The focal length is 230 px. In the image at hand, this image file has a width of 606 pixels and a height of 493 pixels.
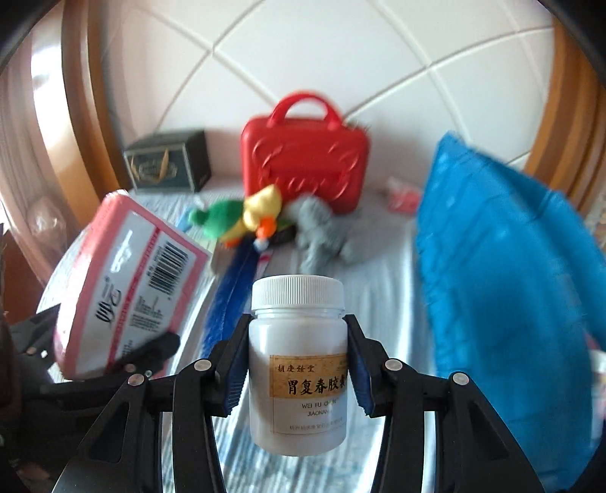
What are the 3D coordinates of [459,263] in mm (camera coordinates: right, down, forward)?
(208, 5, 247)

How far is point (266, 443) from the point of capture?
77mm

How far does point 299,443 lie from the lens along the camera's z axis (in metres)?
0.074

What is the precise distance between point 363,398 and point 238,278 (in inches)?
14.35

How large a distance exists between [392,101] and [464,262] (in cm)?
48.7

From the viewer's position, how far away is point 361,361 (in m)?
0.079

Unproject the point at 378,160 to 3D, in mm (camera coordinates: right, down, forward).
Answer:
(238, -288, 612)

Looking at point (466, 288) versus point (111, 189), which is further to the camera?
point (111, 189)

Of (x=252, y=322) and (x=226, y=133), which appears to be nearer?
(x=252, y=322)

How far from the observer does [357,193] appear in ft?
1.680

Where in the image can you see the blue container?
(503,273)

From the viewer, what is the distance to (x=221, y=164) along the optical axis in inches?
26.59

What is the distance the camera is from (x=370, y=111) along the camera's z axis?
0.510 meters

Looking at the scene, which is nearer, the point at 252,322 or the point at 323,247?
the point at 252,322

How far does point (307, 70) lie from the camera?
44.9 centimetres

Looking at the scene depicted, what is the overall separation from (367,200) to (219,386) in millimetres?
641

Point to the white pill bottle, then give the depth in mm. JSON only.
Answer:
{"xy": [299, 360], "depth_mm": 83}

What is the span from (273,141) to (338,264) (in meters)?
0.283

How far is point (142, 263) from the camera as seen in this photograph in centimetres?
11.1
